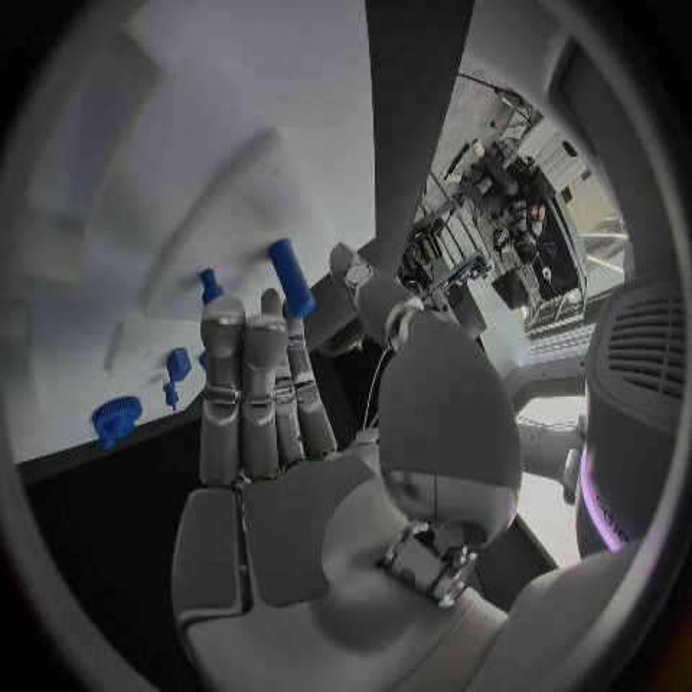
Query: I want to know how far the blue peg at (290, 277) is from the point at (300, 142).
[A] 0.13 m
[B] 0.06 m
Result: B
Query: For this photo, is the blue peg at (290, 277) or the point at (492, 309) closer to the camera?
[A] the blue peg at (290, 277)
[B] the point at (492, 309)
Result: A
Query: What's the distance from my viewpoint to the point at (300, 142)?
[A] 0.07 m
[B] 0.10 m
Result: A
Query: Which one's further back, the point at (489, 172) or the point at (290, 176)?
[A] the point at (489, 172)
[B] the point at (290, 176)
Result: A
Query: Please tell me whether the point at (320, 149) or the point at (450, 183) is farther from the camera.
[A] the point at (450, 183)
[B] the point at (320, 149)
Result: A
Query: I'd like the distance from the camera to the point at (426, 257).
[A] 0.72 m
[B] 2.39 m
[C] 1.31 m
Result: C
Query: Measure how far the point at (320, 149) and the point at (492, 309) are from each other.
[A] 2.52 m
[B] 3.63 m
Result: B
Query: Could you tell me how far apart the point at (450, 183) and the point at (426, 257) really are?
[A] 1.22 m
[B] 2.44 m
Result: A
